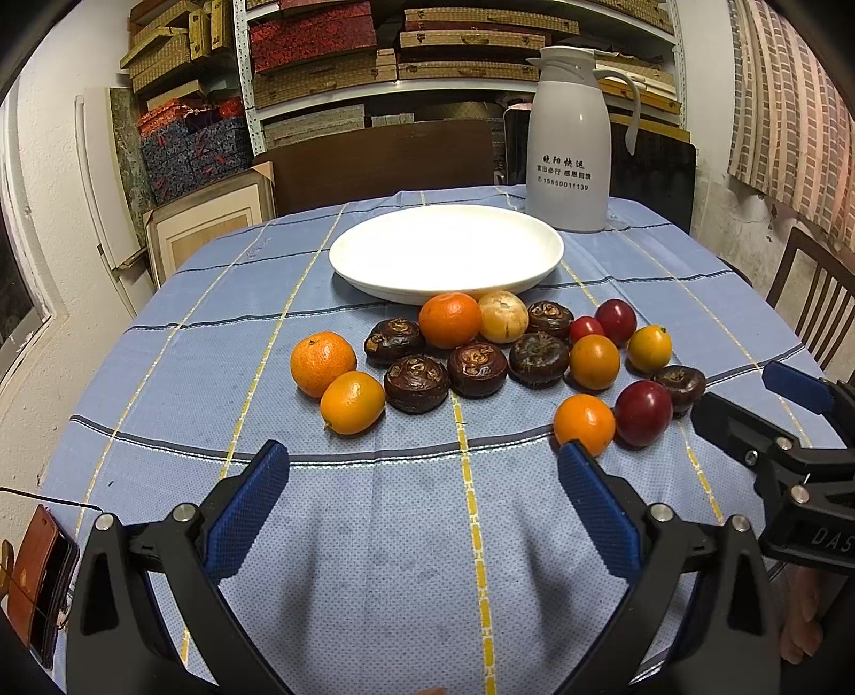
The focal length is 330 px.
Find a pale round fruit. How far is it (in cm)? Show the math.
Pixel: (502, 316)
Opposite edges: (481, 318), (528, 315)
Span in pixels = sqrt((528 - 481)^2 + (318 - 315)^2) = 47 px
True span ≈ 3.6 cm
Distance from the camera = focal length * true span / span in pixels = 330 * 3.6 / 47 = 25.3 cm
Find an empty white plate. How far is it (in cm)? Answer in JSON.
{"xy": [446, 251], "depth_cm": 38.6}
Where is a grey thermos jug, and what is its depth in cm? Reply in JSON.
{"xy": [569, 144], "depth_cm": 36.0}
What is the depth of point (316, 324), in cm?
29.8
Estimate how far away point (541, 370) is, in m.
0.206
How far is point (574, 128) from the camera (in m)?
0.345
